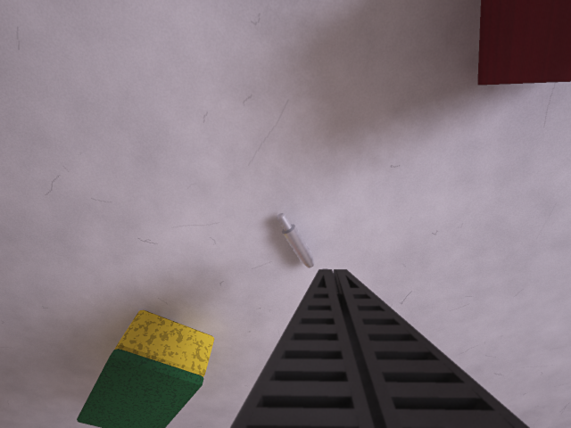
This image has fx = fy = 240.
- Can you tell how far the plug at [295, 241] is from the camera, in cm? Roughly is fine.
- 15 cm
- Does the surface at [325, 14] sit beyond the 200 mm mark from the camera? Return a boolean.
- false
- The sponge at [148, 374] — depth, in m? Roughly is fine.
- 0.16 m
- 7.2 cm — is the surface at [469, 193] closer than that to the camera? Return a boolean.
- false
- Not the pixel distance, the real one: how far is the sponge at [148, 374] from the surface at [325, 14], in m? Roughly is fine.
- 0.23 m
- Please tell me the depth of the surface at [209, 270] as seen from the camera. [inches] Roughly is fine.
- 7 in
